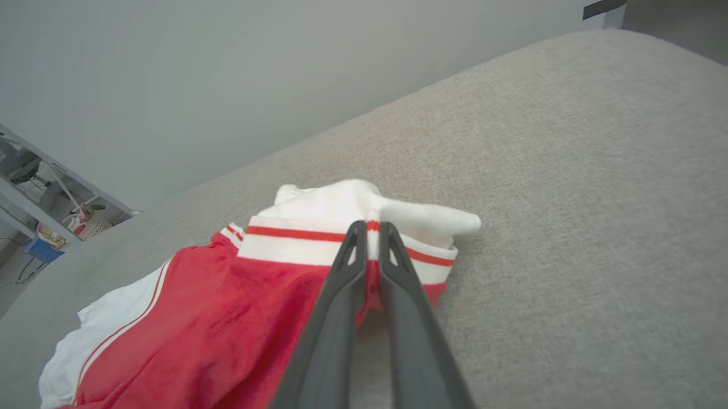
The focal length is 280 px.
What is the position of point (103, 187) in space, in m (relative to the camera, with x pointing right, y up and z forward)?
(-0.692, 0.043, 0.728)

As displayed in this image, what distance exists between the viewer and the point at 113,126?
0.583 metres

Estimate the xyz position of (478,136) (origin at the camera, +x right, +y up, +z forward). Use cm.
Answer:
(9.7, 5.6, 23.3)

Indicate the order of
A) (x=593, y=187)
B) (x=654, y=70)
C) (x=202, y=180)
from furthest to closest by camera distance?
(x=202, y=180) > (x=654, y=70) > (x=593, y=187)

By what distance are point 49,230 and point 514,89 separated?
1.965 m

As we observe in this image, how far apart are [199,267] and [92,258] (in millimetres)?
307

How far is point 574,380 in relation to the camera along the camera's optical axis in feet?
0.384

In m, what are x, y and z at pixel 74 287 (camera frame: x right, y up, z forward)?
(-0.398, -0.116, 0.370)

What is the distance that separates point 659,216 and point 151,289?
39.0 centimetres

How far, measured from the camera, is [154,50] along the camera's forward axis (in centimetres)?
46.6

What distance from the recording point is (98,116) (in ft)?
1.843

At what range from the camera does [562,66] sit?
257mm

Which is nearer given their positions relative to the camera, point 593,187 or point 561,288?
point 561,288

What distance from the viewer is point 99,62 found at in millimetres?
479

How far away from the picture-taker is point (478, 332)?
143 mm

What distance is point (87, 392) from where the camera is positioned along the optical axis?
0.188m

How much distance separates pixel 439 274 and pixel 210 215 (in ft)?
0.956

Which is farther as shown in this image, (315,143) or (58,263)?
(58,263)

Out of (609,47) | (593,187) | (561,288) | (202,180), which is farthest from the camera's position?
(202,180)

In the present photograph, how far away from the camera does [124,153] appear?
2.091ft

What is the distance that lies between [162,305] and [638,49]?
18.79 inches

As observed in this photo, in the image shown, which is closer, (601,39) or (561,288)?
(561,288)

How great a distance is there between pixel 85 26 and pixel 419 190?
61.3 cm
